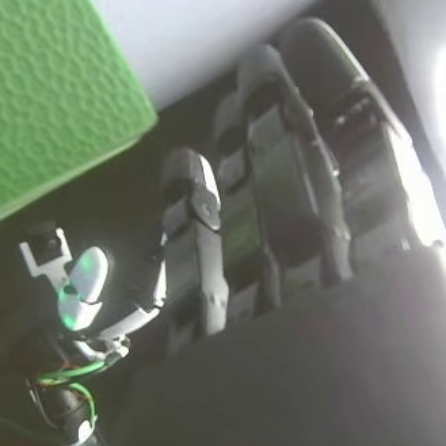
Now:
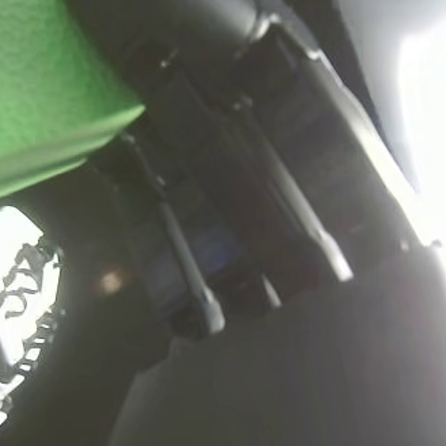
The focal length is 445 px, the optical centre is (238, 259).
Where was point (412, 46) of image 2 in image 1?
[445, 56]
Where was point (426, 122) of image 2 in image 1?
out of view
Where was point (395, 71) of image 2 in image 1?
[431, 77]
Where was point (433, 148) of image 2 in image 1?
out of view
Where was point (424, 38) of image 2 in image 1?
out of view
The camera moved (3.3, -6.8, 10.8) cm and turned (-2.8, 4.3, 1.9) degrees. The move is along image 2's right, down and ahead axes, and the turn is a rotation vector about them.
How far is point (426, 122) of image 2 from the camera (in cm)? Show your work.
In image 1: out of view, so can't triangulate
Estimated depth ≈ 42.9 cm
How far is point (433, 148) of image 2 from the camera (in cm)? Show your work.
In image 1: out of view, so can't triangulate
Estimated depth ≈ 44.0 cm
